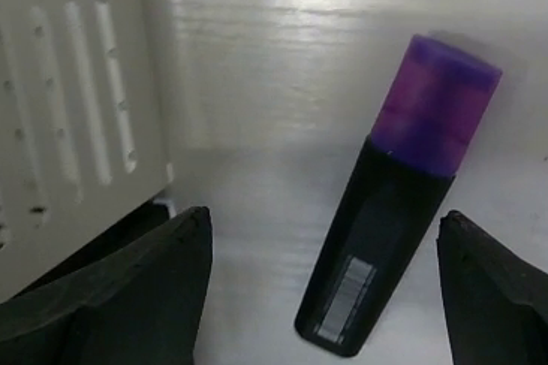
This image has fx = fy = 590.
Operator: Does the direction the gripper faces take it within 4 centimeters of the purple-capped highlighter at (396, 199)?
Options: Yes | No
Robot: Yes
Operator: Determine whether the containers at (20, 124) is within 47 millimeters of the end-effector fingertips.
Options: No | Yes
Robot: No
